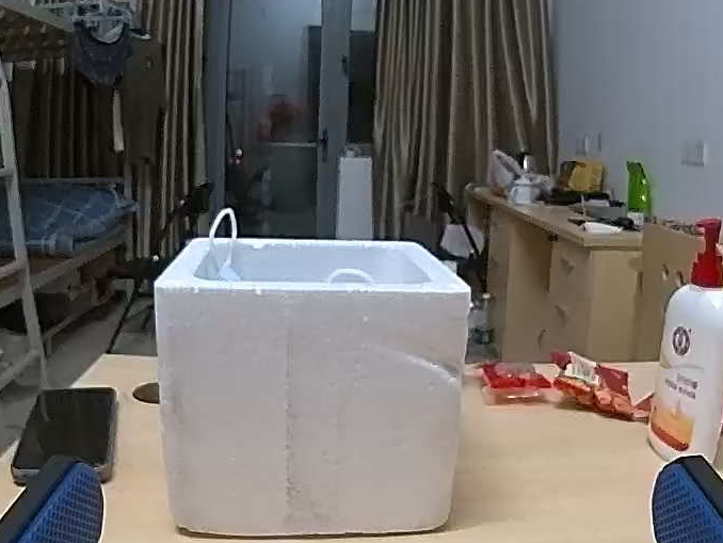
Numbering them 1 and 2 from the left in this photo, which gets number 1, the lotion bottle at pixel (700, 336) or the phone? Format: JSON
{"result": "the phone"}
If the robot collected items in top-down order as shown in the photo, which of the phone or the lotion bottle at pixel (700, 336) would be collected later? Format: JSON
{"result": "the phone"}
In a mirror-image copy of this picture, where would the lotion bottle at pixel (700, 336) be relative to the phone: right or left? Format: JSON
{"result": "left"}
